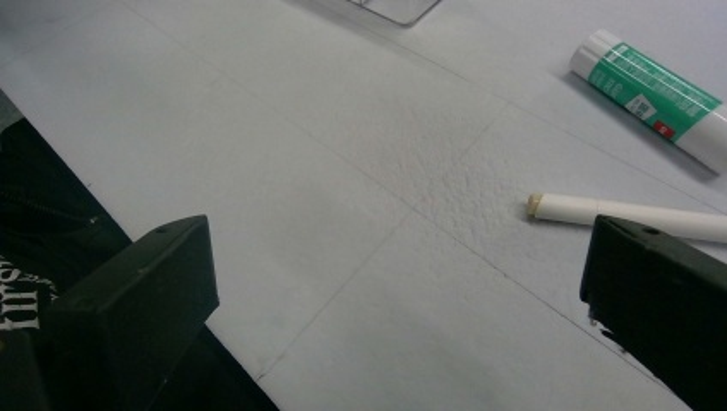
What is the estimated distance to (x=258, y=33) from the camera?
26.7 centimetres

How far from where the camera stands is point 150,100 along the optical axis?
24.4 cm

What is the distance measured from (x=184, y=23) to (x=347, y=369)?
27.1 cm

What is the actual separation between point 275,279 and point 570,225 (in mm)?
148

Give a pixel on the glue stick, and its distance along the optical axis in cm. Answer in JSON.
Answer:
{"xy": [655, 91], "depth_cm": 19.1}

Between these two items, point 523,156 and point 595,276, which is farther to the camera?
point 523,156

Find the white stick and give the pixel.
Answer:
[626, 213]

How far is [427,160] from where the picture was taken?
0.680ft

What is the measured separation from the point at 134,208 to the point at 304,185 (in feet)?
0.315

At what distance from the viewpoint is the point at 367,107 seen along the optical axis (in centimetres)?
22.8

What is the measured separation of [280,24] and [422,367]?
0.244 m

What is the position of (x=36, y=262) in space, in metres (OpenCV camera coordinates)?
(-0.200, 0.036, 0.227)

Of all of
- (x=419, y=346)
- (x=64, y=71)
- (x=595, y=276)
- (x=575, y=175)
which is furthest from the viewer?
(x=64, y=71)

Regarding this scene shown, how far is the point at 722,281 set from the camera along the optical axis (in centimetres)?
6.2

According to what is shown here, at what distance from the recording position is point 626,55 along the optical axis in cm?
20.0

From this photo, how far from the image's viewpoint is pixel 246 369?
16.4 centimetres

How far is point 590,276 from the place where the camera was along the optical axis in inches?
3.48

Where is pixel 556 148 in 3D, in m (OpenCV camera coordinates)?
(0.107, -0.031, 0.205)

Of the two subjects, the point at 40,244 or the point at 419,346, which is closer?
the point at 419,346
